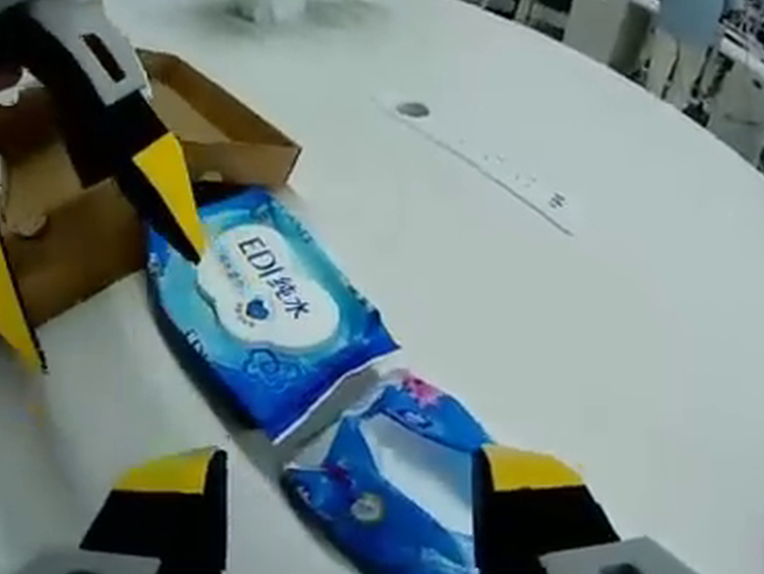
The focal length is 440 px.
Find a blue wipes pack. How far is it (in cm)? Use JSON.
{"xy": [305, 371], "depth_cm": 23.8}
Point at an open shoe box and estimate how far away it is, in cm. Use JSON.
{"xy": [77, 251], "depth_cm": 27.6}
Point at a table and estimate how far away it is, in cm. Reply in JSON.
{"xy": [618, 309], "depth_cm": 32.7}
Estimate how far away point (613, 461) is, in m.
0.239
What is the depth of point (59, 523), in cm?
19.1
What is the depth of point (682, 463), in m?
0.232
